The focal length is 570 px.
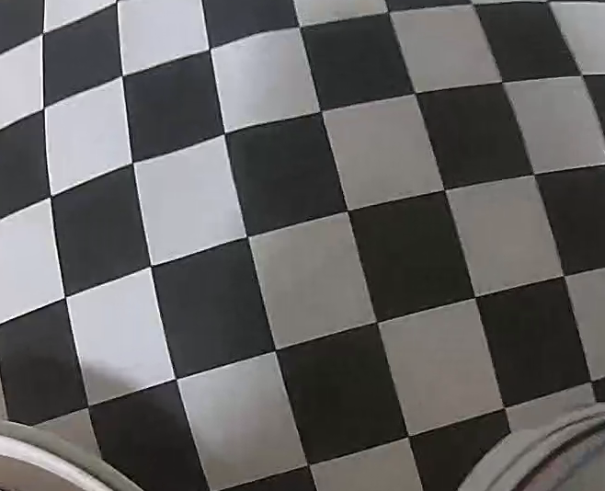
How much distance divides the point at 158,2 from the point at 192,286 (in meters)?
0.140

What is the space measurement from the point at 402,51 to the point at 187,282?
134 millimetres

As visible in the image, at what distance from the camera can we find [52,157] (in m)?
0.234

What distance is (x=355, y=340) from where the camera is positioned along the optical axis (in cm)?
21.4

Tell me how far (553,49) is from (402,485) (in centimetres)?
21.0

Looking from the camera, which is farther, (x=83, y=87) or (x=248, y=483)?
(x=83, y=87)

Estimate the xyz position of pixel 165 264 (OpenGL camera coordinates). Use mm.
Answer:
(-54, -6, -222)

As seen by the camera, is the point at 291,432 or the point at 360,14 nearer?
the point at 291,432

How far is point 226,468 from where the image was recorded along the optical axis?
0.204 m

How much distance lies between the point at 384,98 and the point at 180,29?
99 mm

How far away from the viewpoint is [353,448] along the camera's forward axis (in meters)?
0.205

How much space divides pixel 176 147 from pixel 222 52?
48 millimetres

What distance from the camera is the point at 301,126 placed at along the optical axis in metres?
0.233

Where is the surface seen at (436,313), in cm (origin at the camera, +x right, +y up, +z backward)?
(5.2, -2.6, -21.5)

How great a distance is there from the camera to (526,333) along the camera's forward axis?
21.3cm

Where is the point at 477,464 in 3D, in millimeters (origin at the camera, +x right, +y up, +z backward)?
(66, -83, -197)

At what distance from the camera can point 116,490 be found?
18.1cm

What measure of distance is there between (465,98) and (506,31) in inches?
1.80

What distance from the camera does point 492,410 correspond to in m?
0.206

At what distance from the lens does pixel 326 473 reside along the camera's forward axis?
0.203m
